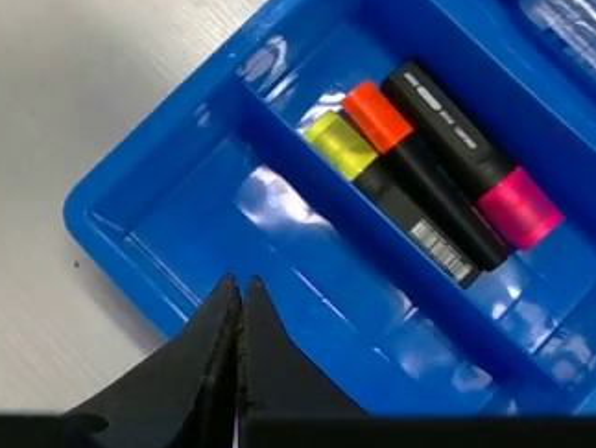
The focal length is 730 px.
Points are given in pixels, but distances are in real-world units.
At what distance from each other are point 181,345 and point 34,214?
0.269 m

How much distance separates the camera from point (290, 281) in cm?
34.9

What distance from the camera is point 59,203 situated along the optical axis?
0.350 metres

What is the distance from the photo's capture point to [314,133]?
1.121ft

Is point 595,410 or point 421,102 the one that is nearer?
point 595,410

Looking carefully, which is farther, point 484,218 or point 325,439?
point 484,218

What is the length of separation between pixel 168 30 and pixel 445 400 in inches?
8.95

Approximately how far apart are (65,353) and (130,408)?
28.0 cm

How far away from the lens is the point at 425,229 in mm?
337

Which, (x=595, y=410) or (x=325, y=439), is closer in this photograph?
(x=325, y=439)

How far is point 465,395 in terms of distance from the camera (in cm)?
34.5

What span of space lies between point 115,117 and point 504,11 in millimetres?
203

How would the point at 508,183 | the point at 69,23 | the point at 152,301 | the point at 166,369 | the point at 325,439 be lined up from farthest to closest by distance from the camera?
the point at 69,23
the point at 508,183
the point at 152,301
the point at 166,369
the point at 325,439

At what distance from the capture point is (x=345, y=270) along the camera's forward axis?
0.350m

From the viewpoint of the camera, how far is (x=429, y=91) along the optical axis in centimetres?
34.2

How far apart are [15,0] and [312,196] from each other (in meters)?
0.182

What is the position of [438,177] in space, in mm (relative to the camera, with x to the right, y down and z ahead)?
(64, -21, 336)

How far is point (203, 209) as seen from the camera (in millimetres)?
351

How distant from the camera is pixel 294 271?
34.9 centimetres

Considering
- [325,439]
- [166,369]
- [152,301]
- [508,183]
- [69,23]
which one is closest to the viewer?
[325,439]

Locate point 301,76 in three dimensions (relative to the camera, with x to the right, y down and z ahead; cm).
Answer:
(0.2, -7.3, 35.9)

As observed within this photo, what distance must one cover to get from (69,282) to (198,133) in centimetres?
10.2

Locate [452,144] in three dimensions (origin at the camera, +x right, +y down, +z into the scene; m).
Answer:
(0.071, -0.037, 0.337)
